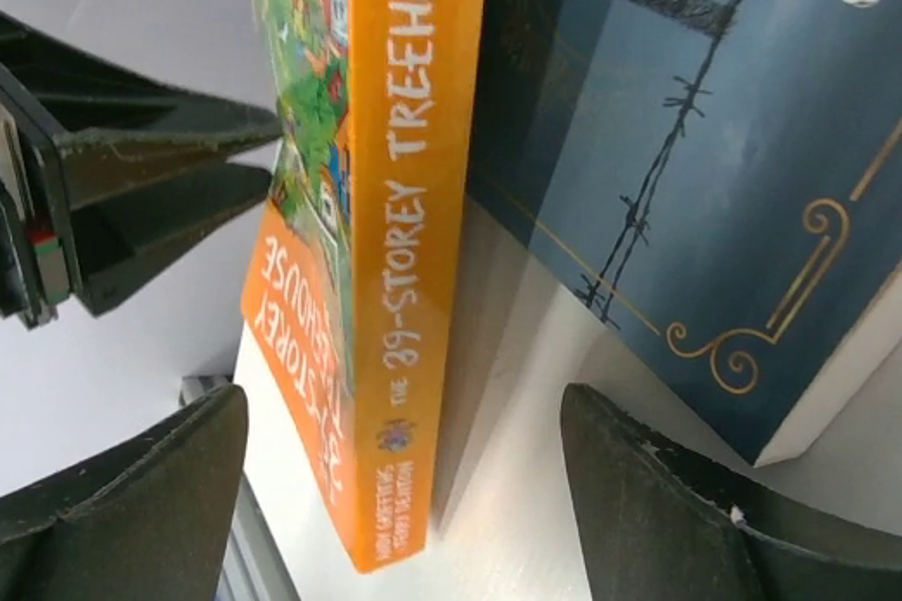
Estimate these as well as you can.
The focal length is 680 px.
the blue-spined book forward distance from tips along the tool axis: 0.7 cm
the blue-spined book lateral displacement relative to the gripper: 4.9 cm right
